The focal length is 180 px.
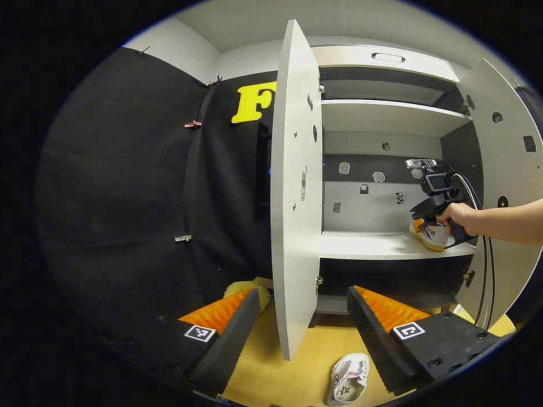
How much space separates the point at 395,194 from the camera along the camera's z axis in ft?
1.821

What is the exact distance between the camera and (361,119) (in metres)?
0.490

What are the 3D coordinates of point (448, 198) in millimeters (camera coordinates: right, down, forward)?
(361, -13, 240)

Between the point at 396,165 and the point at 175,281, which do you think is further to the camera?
the point at 175,281

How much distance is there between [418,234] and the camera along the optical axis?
0.384 metres

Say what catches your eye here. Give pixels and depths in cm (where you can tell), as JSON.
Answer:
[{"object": "wooden floor", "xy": [279, 372]}, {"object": "shoe cabinet", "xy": [392, 116], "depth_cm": 40.8}]

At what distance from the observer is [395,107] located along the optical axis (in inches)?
13.76

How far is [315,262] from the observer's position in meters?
0.359

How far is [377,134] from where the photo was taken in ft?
1.867

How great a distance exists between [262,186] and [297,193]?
639 millimetres

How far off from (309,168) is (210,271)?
0.988 metres

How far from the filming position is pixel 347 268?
24.41 inches

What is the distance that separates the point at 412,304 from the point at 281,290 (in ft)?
1.443

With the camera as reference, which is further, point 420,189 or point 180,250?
point 180,250

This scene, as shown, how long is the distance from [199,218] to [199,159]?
1.257 ft

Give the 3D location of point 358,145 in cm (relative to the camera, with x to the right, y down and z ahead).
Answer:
(32.9, -26.0, 61.0)

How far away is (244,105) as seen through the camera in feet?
2.923
